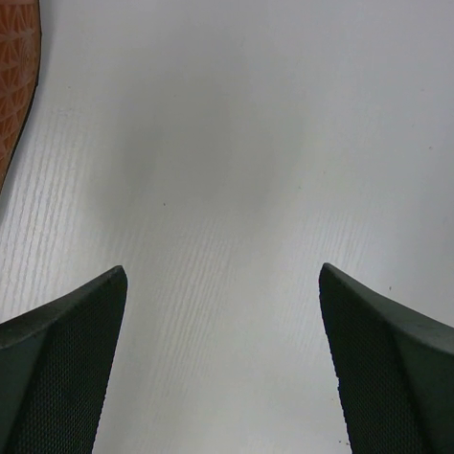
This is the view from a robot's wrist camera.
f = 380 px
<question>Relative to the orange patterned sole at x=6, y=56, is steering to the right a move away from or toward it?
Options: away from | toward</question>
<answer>away from</answer>
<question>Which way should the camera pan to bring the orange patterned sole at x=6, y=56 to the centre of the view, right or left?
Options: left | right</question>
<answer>left</answer>
